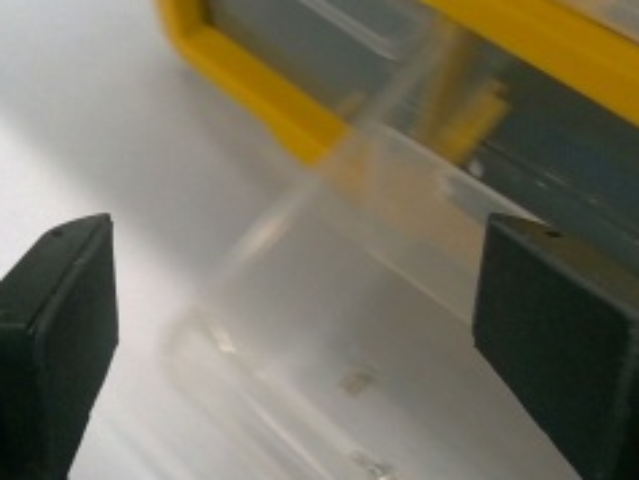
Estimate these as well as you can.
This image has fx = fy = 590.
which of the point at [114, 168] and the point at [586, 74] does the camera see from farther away point at [114, 168]
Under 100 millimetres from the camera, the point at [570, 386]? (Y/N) Y.
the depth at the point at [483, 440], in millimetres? 215
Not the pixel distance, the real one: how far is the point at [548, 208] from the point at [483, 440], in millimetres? 90
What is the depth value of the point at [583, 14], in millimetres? 138
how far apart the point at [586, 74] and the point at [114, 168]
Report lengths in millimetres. 195
